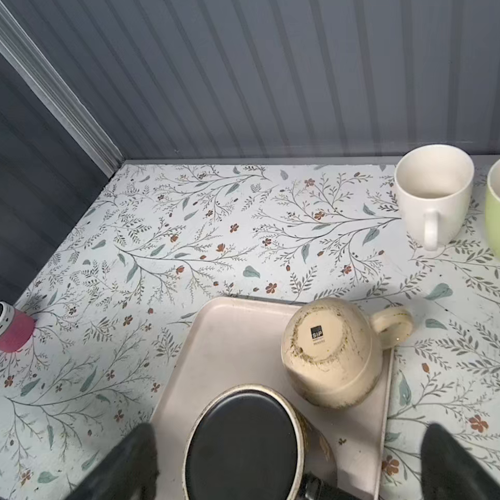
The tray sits 17.5 inches from the camera.
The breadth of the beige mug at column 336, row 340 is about 3.7 inches.
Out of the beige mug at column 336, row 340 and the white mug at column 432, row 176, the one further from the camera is the white mug.
